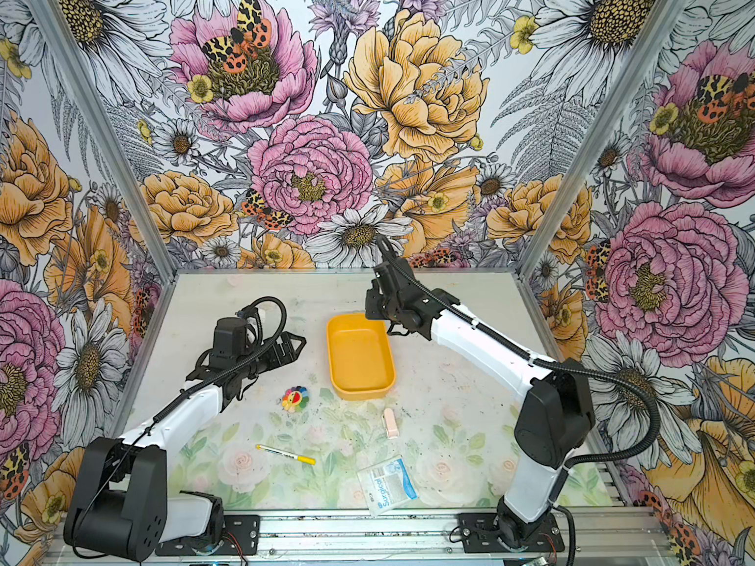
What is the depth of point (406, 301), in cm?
67.2
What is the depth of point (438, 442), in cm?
87.8
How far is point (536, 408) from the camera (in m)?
0.471
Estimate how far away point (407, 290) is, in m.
0.673
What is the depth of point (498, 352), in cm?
53.0
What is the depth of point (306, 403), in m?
0.928
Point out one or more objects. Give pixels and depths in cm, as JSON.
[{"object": "pink small tube", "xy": [390, 422], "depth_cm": 88.1}, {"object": "colourful round toy", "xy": [295, 399], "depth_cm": 92.9}, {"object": "clear blue plastic packet", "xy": [386, 484], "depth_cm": 81.2}]
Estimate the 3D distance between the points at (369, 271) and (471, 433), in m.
0.612
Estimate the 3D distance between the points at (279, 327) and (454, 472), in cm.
52.4
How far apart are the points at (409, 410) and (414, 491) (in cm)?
18.9
